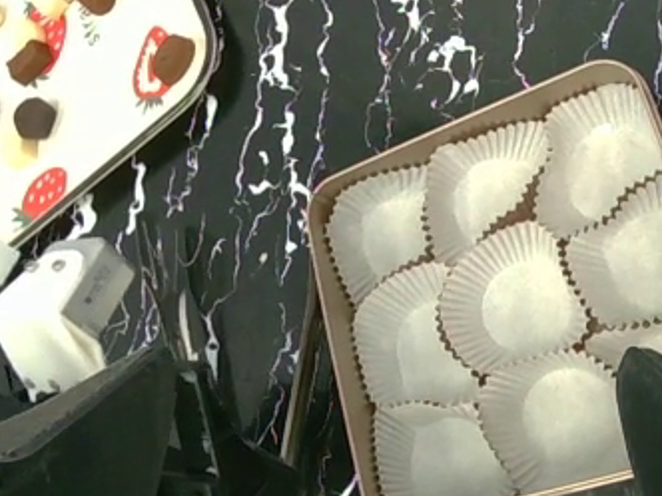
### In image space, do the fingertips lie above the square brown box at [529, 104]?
no

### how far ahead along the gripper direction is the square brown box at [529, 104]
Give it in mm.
233

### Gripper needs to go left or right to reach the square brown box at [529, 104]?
right

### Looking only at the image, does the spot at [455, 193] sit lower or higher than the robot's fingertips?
higher

